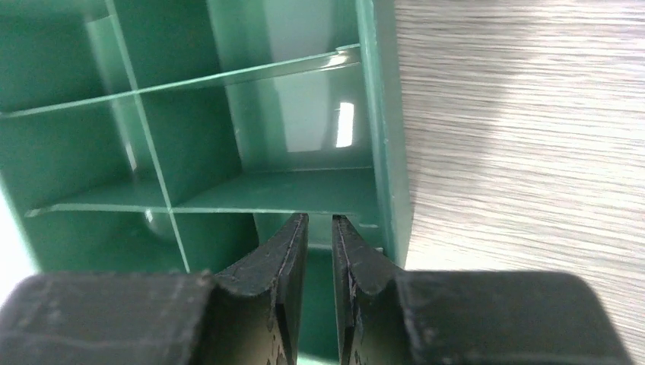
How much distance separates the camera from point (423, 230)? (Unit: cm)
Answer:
It's 18.9 centimeters away.
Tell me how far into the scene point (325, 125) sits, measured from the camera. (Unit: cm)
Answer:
I'd estimate 19.3 centimeters.
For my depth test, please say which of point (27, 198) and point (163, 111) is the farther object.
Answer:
I think point (27, 198).
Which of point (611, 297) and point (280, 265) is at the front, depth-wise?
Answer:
Pretty sure it's point (280, 265).
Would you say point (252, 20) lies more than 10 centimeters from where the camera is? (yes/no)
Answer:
yes
